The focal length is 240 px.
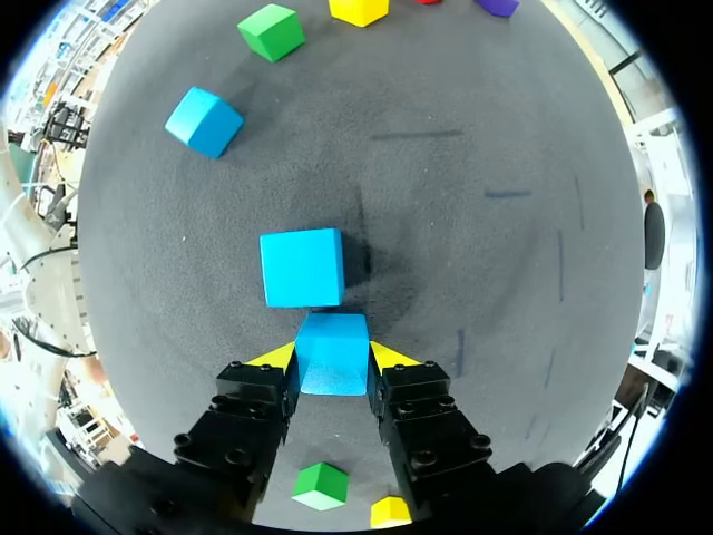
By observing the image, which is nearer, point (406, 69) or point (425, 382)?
point (425, 382)

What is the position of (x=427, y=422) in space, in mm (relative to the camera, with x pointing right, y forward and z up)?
(26, 55, -49)

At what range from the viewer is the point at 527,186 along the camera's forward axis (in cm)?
10.2

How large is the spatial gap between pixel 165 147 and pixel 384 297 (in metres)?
0.18

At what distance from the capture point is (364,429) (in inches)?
4.86

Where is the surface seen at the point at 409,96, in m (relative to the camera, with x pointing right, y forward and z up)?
(0.038, 0.106, 0.092)

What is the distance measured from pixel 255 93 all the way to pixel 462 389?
0.23m

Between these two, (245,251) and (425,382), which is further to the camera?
(245,251)

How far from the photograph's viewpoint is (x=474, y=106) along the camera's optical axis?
10.1cm

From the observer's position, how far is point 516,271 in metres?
0.11

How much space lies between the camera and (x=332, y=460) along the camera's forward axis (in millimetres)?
129

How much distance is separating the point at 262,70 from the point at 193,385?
0.23 meters

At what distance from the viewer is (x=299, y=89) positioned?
11.1cm

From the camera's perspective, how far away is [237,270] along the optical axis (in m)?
0.12

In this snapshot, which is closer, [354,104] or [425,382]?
[425,382]

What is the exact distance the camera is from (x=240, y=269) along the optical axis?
4.82 inches

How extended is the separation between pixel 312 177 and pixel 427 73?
9.9 cm

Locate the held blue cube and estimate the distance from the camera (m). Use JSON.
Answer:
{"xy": [332, 344], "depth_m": 0.089}
